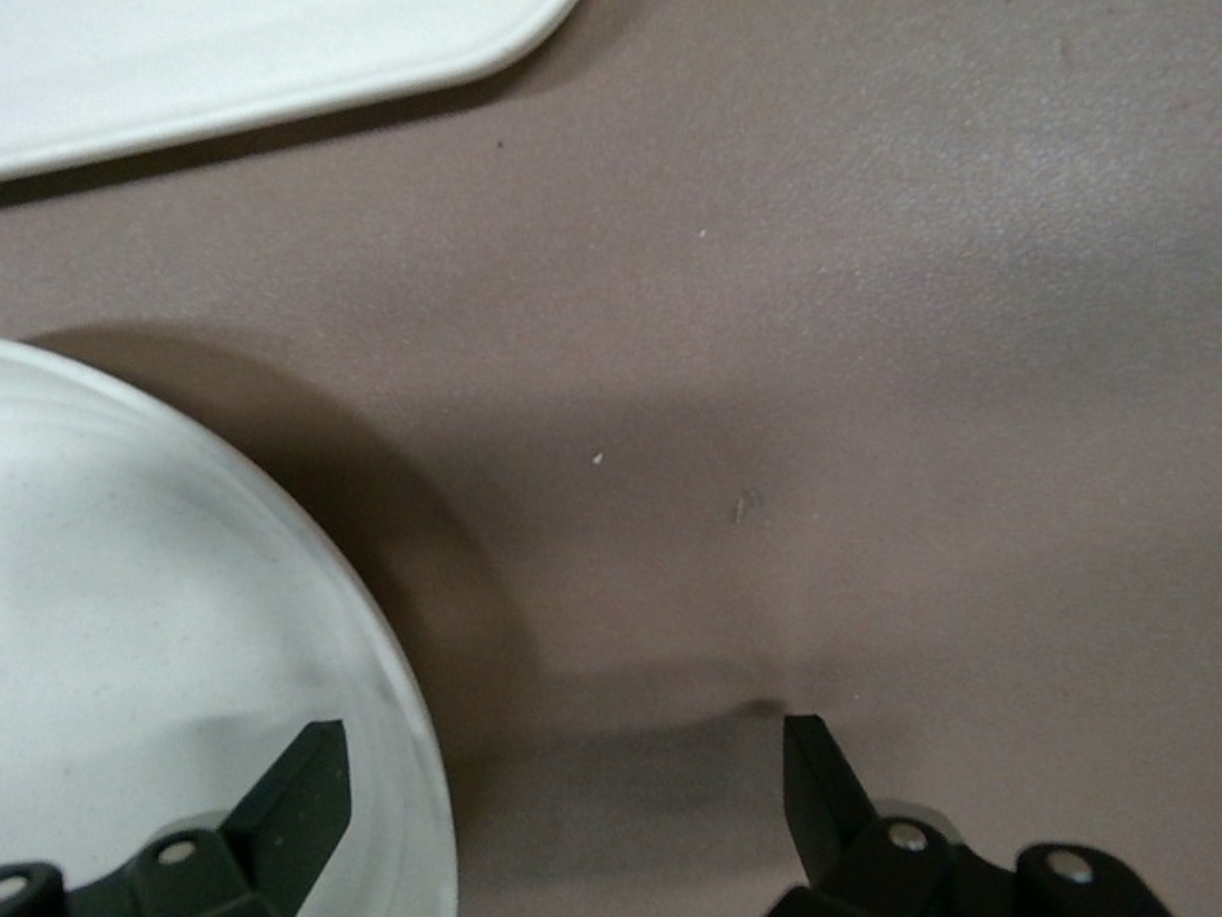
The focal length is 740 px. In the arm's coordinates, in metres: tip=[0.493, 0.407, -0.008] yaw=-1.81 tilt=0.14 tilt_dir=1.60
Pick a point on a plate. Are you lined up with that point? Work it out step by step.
Plate: pixel (184, 619)
Spot straight below the gripper: (567, 730)
Error right in the picture ≈ -0.082 m
Error up in the picture ≈ 0.025 m
Picture right, in the arm's axes = (cos(yaw), sin(yaw)) = (cos(-1.81), sin(-1.81)) = (-0.237, -0.972)
Picture up, in the arm's axes = (-sin(yaw), cos(yaw)) = (0.972, -0.237)
Move = error right × picture right + error up × picture up = -0.082 × (-0.237, -0.972) + 0.025 × (0.972, -0.237) = (0.044, 0.074) m
Target = tip + move = (0.493, 0.407) + (0.044, 0.074) = (0.537, 0.481) m
Distance to move = √(0.044² + 0.074²) = 0.086 m
Lined up (within 0.02 m)? 0.086 ≥ 0.02, so no
